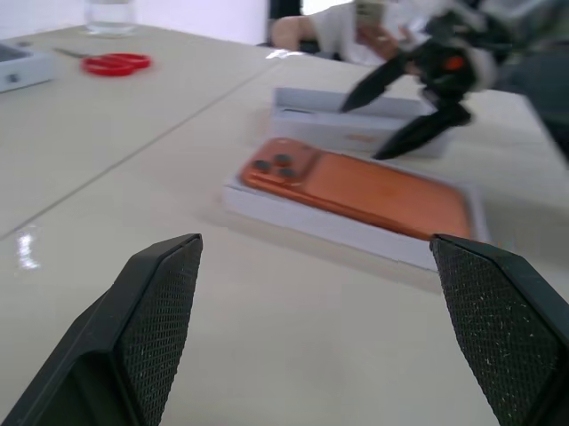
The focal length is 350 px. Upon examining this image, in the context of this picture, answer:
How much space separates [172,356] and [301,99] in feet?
1.16

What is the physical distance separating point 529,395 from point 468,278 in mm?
27

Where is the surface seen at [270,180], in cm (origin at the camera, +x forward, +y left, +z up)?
(23.8, 0.9, 2.4)

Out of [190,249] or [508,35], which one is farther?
[508,35]

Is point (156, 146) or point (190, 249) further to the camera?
point (156, 146)

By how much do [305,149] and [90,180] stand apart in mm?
167

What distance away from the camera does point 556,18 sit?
0.24 meters

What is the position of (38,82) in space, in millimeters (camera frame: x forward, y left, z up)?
(407, 287, 158)

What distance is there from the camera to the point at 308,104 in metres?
0.39

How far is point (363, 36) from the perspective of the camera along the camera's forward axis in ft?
3.05

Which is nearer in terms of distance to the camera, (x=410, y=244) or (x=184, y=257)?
(x=184, y=257)

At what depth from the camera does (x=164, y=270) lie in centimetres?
7.5

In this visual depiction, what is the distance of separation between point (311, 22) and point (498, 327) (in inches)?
44.57

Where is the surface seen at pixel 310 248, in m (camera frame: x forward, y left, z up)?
(0.230, -0.017, -0.021)

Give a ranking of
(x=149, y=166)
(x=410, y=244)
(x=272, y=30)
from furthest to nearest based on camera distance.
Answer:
(x=272, y=30) > (x=149, y=166) > (x=410, y=244)

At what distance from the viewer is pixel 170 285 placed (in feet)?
0.25

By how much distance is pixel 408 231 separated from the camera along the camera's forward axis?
220 millimetres

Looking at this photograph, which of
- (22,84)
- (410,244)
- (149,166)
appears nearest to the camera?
(410,244)

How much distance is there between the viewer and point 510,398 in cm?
6.7

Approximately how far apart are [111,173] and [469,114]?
0.30 meters

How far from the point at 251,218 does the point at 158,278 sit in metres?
0.18

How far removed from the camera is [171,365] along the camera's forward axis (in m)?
0.08

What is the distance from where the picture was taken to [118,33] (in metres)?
0.61
